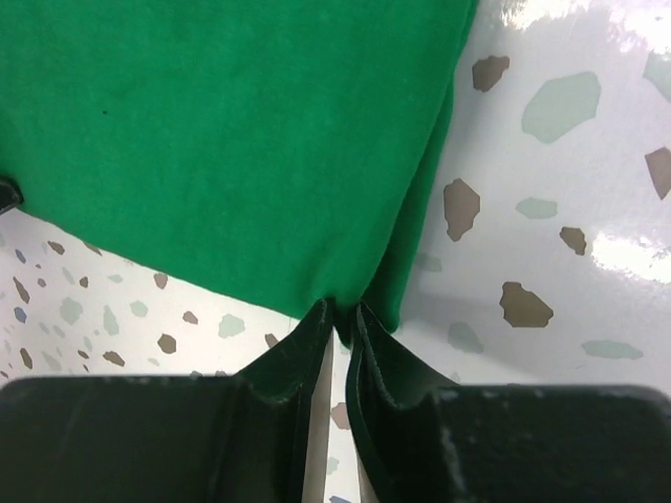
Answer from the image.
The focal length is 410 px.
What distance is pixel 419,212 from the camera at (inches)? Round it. approximately 5 inches
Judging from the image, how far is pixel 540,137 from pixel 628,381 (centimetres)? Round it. approximately 9 centimetres
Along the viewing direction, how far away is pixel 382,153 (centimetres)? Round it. approximately 13 centimetres
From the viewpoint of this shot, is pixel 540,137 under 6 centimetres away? no
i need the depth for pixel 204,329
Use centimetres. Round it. approximately 21 centimetres
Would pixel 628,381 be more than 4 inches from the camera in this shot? yes
